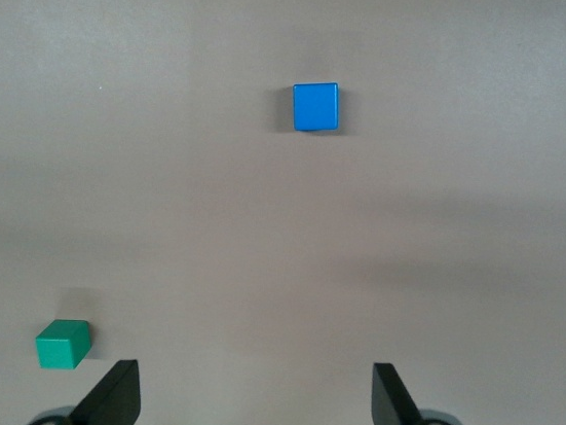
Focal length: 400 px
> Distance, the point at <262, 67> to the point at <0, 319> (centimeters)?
Around 52.2 cm
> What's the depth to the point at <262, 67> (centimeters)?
Around 48.3 cm
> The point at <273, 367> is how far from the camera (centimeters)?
Around 59.5 cm
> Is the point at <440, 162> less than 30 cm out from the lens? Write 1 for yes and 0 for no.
0
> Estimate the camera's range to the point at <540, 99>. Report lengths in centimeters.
Around 48.8 cm
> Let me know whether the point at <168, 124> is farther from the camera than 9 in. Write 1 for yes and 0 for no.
1
